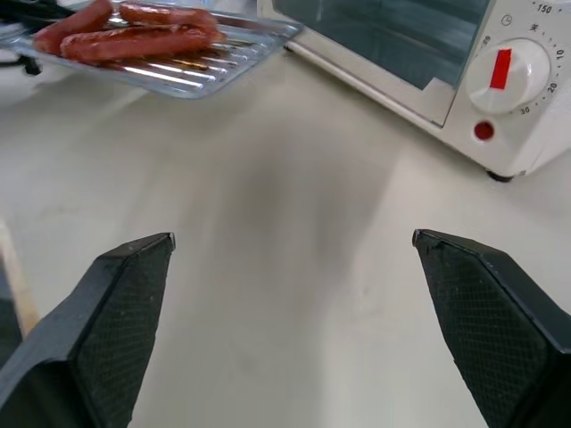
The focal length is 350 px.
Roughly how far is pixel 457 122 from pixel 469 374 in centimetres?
22.5

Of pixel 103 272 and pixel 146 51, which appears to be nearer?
pixel 103 272

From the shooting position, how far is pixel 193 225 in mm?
239

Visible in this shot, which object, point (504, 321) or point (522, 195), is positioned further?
point (522, 195)

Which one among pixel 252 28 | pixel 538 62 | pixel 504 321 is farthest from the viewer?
pixel 252 28

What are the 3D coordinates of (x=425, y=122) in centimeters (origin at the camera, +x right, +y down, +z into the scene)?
(11.3, -7.1, 27.3)

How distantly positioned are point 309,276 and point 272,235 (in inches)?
1.51

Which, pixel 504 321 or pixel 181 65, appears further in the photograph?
pixel 181 65

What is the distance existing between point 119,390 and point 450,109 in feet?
0.89

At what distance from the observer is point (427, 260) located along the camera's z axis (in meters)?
0.10

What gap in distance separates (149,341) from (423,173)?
0.851ft

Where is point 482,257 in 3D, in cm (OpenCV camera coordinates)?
(4.2, 0.9, 7.3)

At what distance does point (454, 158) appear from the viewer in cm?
29.6

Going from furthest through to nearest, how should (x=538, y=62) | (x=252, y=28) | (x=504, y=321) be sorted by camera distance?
(x=252, y=28), (x=538, y=62), (x=504, y=321)

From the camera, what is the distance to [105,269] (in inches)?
2.77

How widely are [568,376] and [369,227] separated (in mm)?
191

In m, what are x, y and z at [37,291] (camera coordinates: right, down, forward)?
(-0.140, 0.045, 0.200)

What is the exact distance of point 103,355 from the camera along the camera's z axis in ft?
0.20

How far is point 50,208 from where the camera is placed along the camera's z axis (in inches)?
9.61

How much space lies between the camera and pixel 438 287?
3.54 inches

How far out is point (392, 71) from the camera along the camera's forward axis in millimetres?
281

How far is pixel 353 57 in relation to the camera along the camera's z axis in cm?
30.1

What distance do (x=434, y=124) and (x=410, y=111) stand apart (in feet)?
0.07
